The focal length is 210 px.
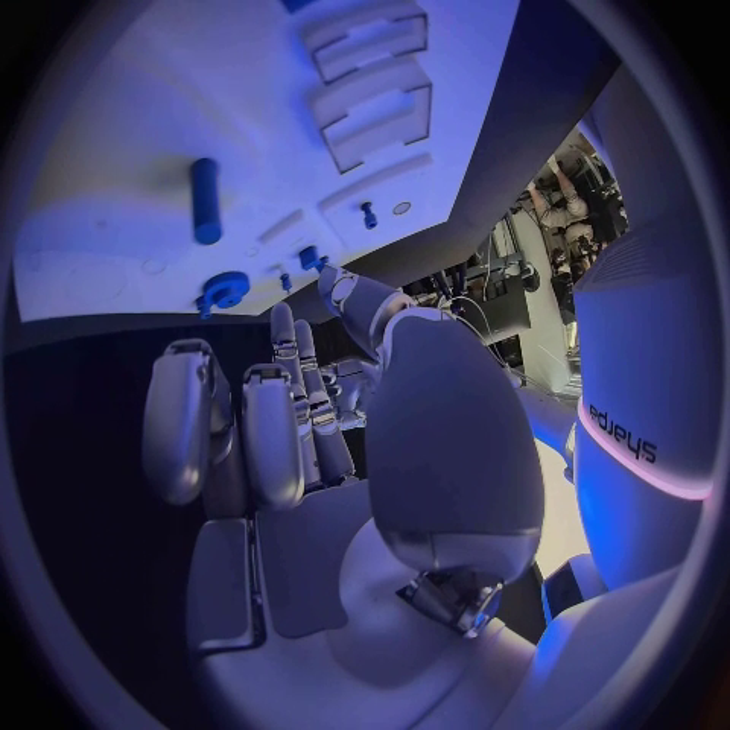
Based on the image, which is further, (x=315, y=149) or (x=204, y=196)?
(x=315, y=149)

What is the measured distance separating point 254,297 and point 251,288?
35 millimetres

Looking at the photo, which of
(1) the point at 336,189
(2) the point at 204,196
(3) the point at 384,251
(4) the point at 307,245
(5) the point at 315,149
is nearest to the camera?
(2) the point at 204,196

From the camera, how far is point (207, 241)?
8.1cm

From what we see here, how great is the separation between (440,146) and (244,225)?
18.4 centimetres

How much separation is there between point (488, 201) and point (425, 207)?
5.78 inches

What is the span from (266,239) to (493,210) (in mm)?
388

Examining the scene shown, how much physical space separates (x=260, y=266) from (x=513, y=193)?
0.408 m

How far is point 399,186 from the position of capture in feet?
0.552

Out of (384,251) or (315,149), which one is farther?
(384,251)

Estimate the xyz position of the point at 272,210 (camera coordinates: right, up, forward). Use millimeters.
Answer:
(-75, 108, 150)

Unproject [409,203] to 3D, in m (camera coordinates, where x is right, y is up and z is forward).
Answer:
(0.058, 0.150, 0.204)

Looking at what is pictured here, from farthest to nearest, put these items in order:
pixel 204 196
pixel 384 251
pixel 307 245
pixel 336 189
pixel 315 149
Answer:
pixel 384 251, pixel 307 245, pixel 336 189, pixel 315 149, pixel 204 196

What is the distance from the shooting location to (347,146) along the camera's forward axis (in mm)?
99

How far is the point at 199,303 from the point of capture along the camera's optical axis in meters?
0.208

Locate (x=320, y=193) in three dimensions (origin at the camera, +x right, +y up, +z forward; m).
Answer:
(-0.035, 0.121, 0.155)

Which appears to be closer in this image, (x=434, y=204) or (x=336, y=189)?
(x=336, y=189)

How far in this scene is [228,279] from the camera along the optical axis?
0.653 ft

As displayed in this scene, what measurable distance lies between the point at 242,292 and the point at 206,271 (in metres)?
0.058

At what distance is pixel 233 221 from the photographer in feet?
0.452

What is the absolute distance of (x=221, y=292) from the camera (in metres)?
0.207

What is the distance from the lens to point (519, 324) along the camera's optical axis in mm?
1245

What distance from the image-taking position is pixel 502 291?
50.35 inches
